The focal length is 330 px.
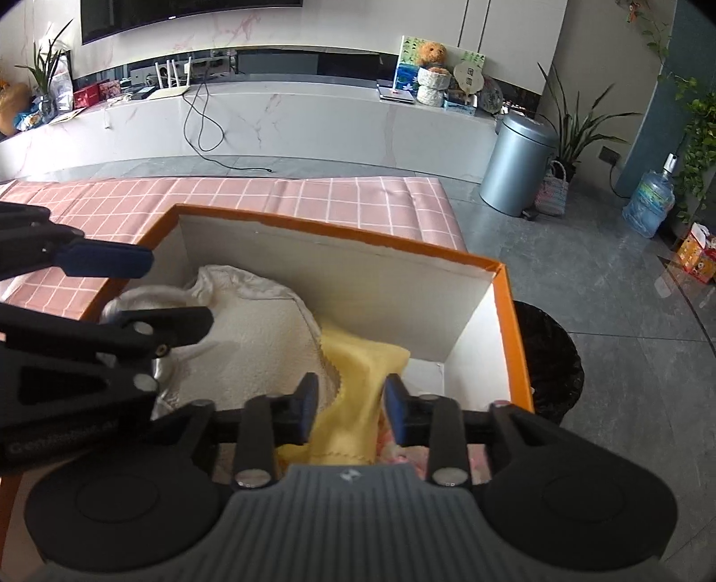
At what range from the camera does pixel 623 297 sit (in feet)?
3.378

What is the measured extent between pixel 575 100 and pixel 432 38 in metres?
0.818

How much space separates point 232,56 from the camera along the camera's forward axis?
3.890ft

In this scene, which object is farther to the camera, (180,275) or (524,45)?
(524,45)

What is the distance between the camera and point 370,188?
0.447m

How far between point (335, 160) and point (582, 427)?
4.403 feet

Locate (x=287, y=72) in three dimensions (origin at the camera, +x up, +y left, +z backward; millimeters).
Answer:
(1063, 297, -1271)

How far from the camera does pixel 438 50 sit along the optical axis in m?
1.081

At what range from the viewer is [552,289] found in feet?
3.274

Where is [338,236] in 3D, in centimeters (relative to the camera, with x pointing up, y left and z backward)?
(3.8, 0.7, -19.0)

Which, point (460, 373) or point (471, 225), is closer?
point (460, 373)

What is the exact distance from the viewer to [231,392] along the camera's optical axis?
146mm

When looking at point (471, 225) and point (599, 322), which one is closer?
point (599, 322)

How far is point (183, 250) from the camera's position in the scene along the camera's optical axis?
0.207 metres

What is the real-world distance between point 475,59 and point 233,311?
1.586m

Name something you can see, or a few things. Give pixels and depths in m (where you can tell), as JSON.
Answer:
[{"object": "orange box", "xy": [510, 323], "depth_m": 0.162}, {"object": "yellow cloth", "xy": [358, 372]}]

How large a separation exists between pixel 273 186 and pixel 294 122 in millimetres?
1002

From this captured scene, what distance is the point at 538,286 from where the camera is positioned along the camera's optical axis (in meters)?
0.999
